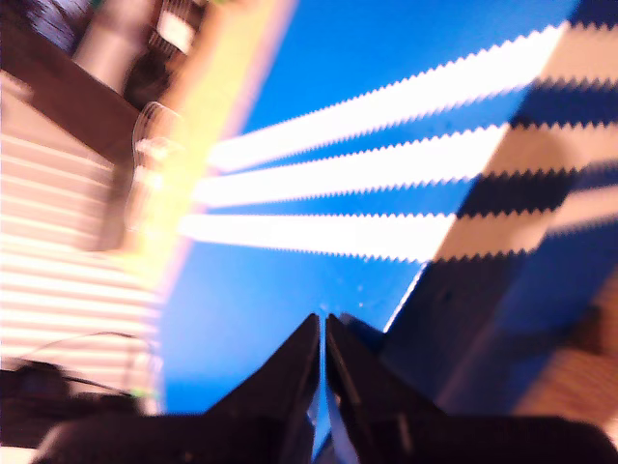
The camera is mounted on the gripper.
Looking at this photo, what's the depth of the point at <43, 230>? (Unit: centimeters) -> 99.2
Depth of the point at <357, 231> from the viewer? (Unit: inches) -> 5.9
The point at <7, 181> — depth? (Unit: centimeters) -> 93.3
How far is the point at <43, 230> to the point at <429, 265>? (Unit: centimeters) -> 108.0
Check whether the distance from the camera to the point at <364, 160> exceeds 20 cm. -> No
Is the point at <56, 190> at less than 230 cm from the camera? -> Yes
